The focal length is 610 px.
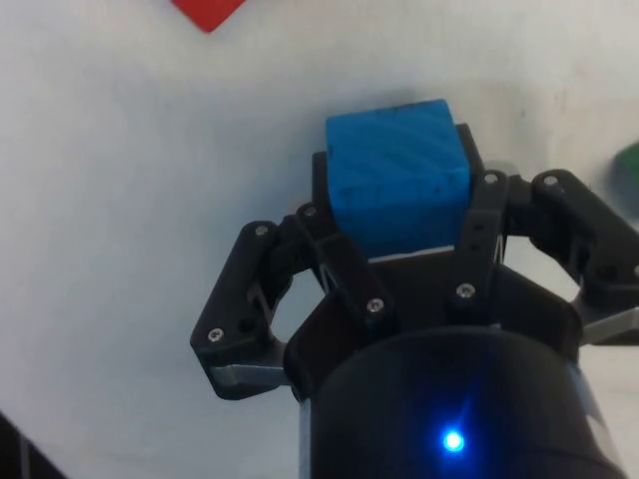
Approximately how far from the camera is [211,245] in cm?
34.6

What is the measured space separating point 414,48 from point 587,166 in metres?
0.106

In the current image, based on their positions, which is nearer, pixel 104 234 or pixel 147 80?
pixel 147 80

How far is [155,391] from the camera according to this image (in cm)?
45.1

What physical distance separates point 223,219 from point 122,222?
57 mm

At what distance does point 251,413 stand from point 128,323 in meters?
0.125

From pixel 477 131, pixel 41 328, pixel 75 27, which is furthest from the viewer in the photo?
pixel 41 328

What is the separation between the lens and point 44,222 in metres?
0.340

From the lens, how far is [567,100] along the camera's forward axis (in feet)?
0.892

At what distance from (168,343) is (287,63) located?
0.734 feet

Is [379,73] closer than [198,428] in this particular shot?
Yes

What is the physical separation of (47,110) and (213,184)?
0.275 ft

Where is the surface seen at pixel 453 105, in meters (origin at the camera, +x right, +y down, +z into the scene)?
(0.060, -0.066, 0.276)

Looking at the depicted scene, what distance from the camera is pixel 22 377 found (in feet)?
1.466

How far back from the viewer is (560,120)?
27.9cm

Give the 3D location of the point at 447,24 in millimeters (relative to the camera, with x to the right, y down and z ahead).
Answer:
(52, -93, 251)

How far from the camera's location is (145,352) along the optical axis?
1.375 ft

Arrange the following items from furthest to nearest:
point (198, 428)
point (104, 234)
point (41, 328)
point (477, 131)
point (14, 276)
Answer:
point (198, 428) → point (41, 328) → point (14, 276) → point (104, 234) → point (477, 131)

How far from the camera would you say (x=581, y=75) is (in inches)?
10.38

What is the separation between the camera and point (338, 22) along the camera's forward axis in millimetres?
253

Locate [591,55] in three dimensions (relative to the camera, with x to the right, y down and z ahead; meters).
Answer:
(0.113, -0.082, 0.257)

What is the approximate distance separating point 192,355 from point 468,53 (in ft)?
0.885

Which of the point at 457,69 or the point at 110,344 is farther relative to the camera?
the point at 110,344
